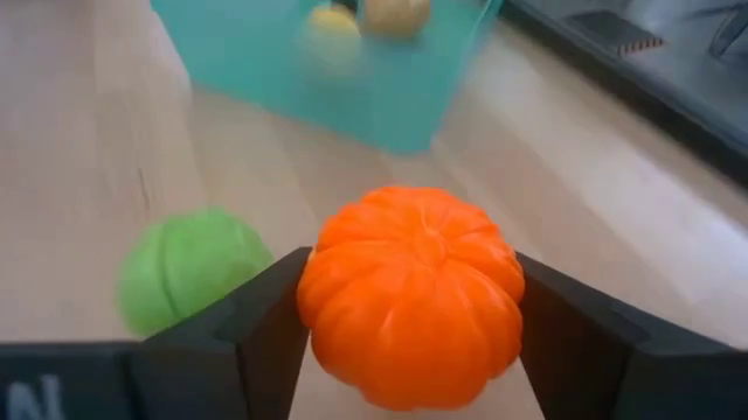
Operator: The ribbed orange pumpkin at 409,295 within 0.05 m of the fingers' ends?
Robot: yep
